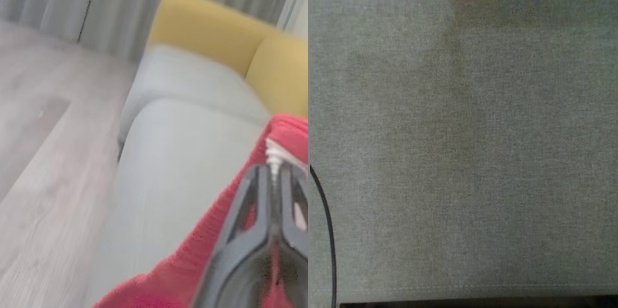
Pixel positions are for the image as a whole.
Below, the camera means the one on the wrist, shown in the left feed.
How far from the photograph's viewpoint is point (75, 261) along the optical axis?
112.1 cm

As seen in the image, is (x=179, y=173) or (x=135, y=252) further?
(x=179, y=173)

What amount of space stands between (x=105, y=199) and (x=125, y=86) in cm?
146.0

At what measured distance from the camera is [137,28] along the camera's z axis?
350.6cm

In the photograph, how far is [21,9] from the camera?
3479 mm

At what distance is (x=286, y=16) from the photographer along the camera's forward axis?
124.42 inches

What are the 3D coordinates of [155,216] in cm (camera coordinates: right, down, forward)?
(0.5, 10.2, 71.5)

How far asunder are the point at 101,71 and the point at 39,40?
577 mm

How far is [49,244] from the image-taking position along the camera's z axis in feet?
3.816

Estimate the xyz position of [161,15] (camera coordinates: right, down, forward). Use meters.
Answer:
(0.044, -0.859, 2.666)

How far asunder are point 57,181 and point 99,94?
109.2 centimetres

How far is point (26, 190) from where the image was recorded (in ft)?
4.488

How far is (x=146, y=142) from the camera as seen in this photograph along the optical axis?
1.064 meters

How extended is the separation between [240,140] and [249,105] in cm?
60.5

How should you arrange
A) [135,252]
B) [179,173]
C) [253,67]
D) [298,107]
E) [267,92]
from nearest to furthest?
[135,252]
[179,173]
[298,107]
[267,92]
[253,67]

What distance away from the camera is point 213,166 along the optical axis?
36.75 inches

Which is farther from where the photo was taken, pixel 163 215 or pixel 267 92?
pixel 267 92
